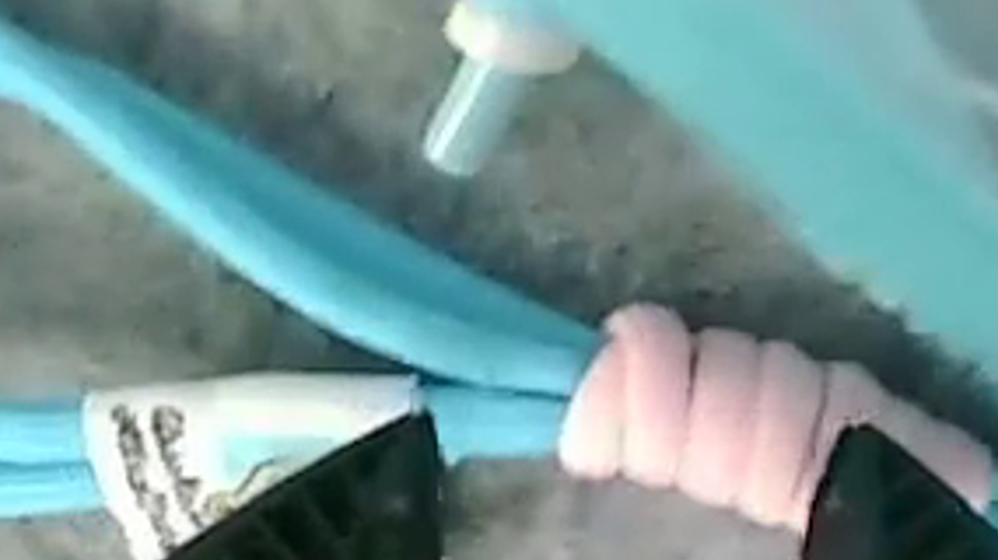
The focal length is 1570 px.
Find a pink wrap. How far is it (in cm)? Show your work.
Pixel: (726, 414)
Opposite edges: (758, 524), (806, 355)
Apparent size = √((806 - 758)² + (524 - 355)²) = 176 px
True size ≈ 1.6 cm
Distance from the camera = focal length × true size / apparent size = 1570 × 1.6 / 176 = 14.3 cm
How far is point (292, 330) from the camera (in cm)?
15.4
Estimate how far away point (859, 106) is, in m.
0.13
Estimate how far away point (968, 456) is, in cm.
13.7
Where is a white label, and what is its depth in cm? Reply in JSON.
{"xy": [243, 428], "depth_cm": 14.6}
